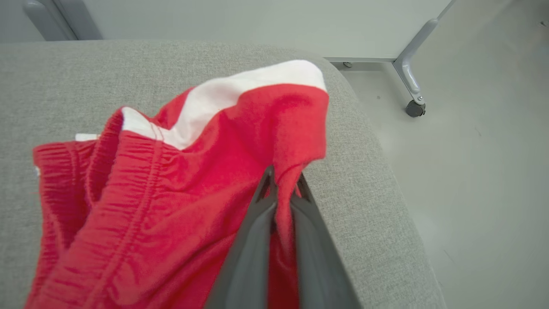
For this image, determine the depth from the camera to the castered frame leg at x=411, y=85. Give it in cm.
about 76.6 centimeters

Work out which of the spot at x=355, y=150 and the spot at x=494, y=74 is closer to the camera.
the spot at x=355, y=150

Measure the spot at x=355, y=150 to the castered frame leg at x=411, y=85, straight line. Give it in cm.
about 74.8 centimeters

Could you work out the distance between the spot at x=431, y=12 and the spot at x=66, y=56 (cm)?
about 81.9 centimeters

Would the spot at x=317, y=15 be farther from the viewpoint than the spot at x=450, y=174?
no

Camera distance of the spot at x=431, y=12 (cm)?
about 58.5 centimeters

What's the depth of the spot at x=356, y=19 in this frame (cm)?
about 57.2 centimeters

